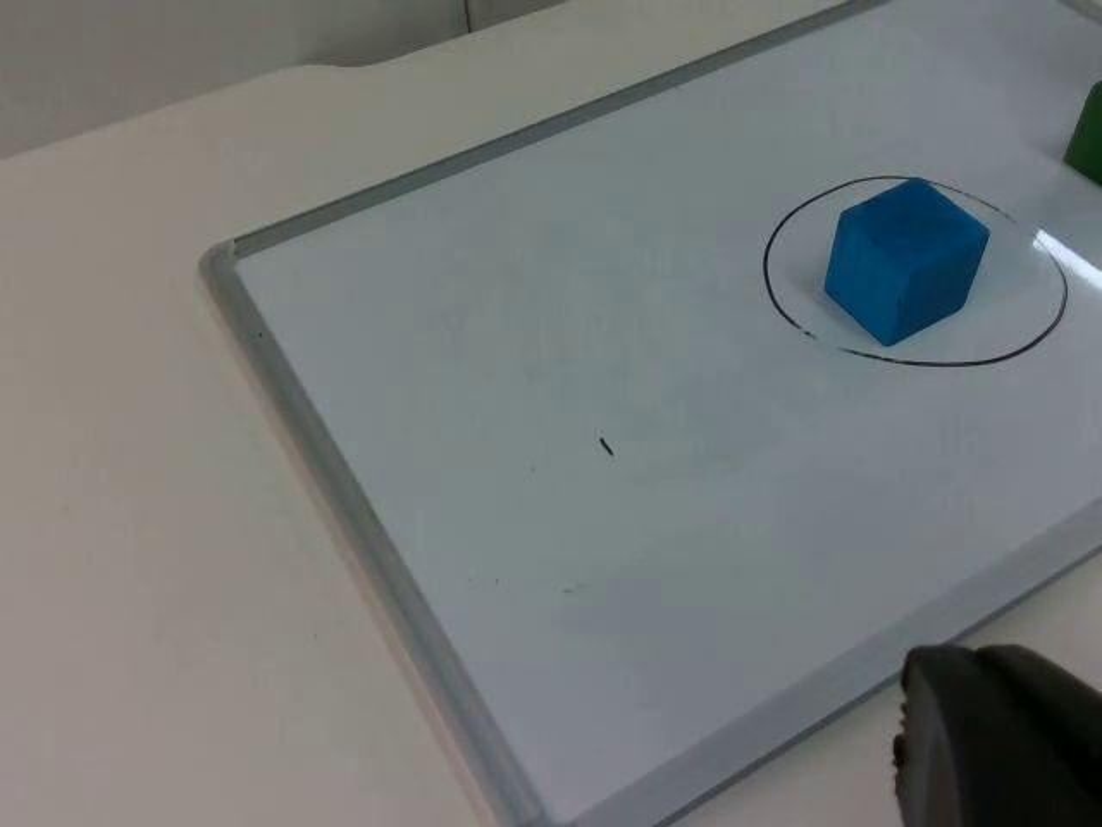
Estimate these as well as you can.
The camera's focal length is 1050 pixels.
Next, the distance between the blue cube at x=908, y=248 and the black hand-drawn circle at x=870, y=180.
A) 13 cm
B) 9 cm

A) 13 cm

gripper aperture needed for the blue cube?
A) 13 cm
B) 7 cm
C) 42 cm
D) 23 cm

B) 7 cm

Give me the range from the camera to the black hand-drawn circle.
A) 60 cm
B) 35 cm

A) 60 cm

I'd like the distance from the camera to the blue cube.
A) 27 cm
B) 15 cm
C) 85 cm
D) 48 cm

D) 48 cm

